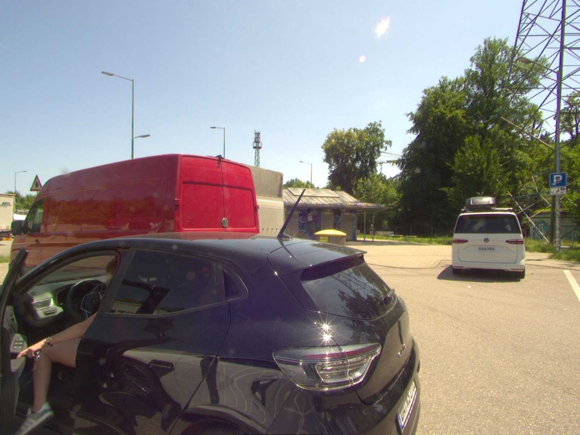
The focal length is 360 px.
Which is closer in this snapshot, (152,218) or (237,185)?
(152,218)

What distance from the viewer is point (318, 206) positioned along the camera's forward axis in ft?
91.1

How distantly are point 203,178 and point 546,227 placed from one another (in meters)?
41.9

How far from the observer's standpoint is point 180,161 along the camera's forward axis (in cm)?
498

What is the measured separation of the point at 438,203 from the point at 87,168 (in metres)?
50.3

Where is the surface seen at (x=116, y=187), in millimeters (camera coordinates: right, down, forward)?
(-2826, -465, 5742)

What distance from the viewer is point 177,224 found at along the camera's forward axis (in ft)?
15.9

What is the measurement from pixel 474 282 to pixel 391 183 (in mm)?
60058

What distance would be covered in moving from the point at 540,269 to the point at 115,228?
1358 cm

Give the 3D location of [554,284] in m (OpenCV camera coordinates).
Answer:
(6.89, 1.67, 9.38)

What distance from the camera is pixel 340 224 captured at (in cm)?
3023

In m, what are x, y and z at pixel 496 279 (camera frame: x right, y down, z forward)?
(5.83, 1.69, 10.16)

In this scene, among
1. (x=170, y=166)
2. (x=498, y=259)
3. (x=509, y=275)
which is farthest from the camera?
(x=509, y=275)

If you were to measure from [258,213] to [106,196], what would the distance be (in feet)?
8.37

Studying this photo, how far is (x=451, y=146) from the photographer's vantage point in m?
49.7

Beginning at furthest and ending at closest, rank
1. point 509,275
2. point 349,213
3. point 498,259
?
point 349,213 → point 509,275 → point 498,259

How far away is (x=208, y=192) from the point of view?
533cm

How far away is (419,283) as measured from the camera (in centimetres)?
946

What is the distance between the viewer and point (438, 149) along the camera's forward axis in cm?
5034

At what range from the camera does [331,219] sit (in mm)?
30148

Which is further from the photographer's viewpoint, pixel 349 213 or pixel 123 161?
pixel 349 213

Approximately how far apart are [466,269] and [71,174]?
33.1ft

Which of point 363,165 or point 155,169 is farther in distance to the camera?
point 363,165
